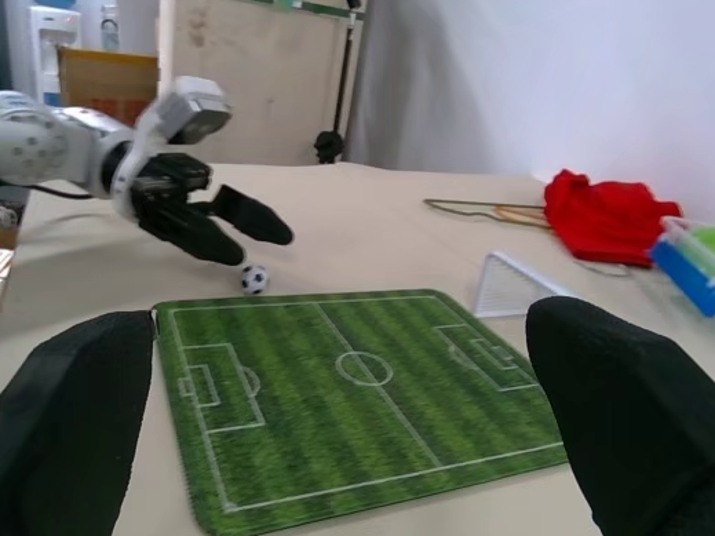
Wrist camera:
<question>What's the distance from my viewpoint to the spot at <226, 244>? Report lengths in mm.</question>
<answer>About 382 millimeters</answer>
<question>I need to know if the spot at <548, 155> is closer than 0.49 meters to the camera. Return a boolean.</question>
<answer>False</answer>
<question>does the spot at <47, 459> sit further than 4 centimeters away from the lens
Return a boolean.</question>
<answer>True</answer>
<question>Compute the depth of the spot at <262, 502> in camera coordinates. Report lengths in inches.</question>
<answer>About 8.8 inches</answer>
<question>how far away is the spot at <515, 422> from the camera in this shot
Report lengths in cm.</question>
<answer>About 30.6 centimeters</answer>
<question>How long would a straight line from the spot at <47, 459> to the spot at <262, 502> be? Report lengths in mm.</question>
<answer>About 184 millimeters</answer>
